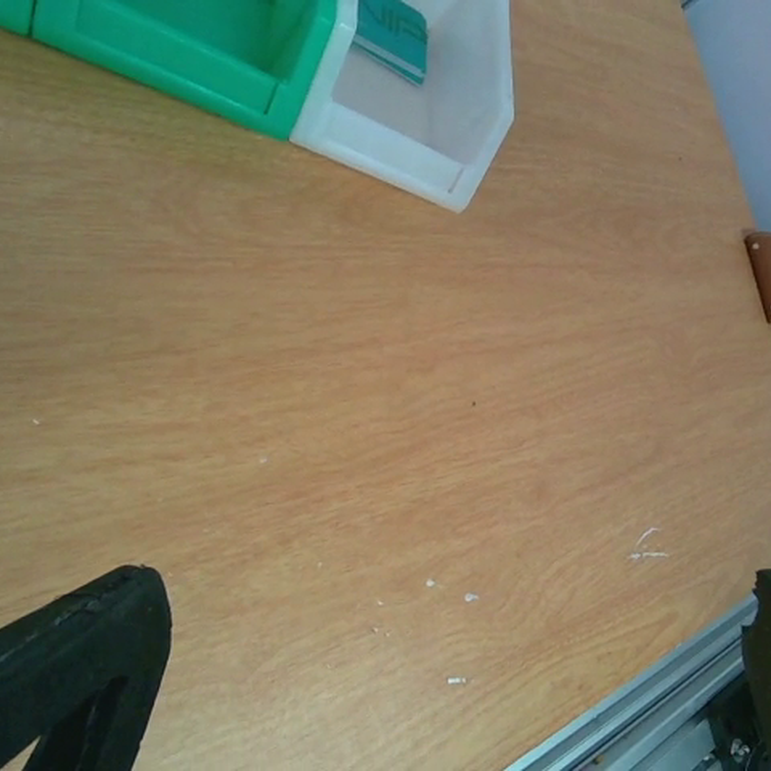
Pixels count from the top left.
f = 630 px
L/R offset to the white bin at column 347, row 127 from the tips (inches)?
2.6 left
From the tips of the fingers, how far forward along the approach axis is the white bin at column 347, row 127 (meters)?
0.317
